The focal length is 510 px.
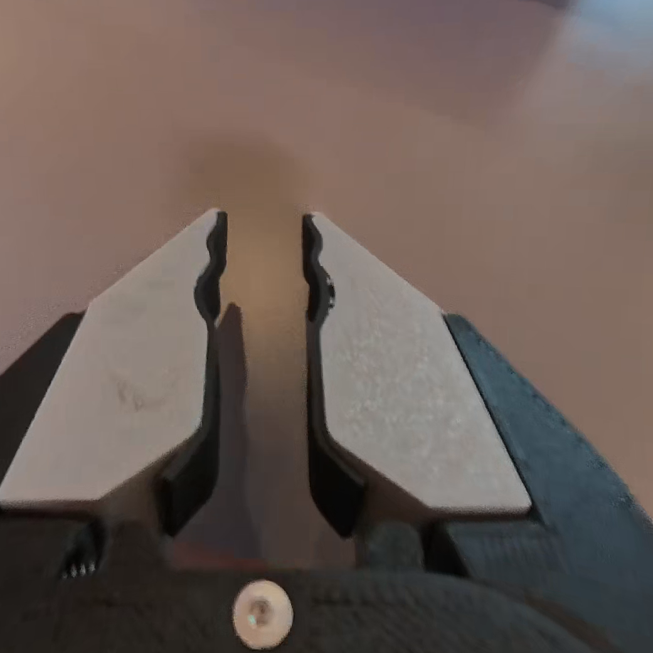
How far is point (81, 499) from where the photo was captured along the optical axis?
0.209ft

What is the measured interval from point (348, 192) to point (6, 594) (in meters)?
0.169

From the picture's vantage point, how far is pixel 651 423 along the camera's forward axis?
0.176 metres

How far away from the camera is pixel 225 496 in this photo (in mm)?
156

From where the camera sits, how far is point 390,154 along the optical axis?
0.670ft

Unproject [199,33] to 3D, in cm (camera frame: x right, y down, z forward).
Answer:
(-6.0, -13.9, 21.9)

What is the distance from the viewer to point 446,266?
189 millimetres

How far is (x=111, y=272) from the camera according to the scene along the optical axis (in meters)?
0.175

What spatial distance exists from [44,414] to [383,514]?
1.98 inches

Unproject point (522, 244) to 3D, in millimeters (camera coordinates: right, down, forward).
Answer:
(71, -32, 195)

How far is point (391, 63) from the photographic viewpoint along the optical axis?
22.2 cm

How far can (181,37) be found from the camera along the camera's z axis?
8.55 inches

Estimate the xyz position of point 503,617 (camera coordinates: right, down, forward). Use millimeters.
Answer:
(17, 28, 56)

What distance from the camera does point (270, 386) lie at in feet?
0.550
